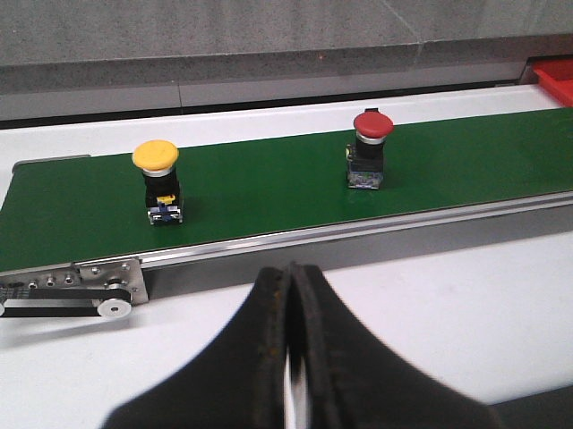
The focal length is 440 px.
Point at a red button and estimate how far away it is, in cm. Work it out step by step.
Pixel: (372, 124)
Opposite edges: (354, 125), (393, 125)
Span in pixels = 393 - 354 = 39 px
Physical span ~ 3.8 cm
Depth = focal length * physical span / span in pixels = 440 * 3.8 / 39 = 42.9 cm
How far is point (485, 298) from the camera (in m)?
0.445
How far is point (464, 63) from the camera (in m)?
0.717
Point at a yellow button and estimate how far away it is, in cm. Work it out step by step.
Pixel: (156, 155)
Opposite edges: (132, 155), (177, 155)
Span in pixels = 177 - 132 = 45 px
Physical span ~ 3.7 cm
Depth = focal length * physical span / span in pixels = 440 * 3.7 / 45 = 36.2 cm
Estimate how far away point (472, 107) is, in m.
0.716
